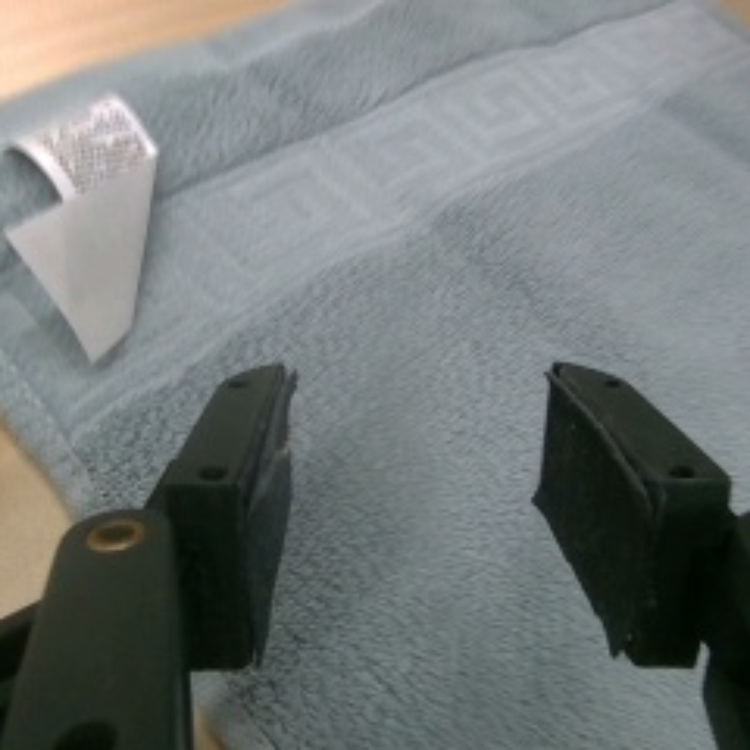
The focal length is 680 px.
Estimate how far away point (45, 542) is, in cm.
12.9
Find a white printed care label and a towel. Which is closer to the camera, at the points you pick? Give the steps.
White printed care label: at (79, 242), depth ≈ 16.3 cm
Towel: at (489, 189), depth ≈ 20.9 cm
Comparison: 16.3 < 20.9
Closer to the camera: white printed care label
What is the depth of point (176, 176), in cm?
18.7
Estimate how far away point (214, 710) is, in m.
0.117
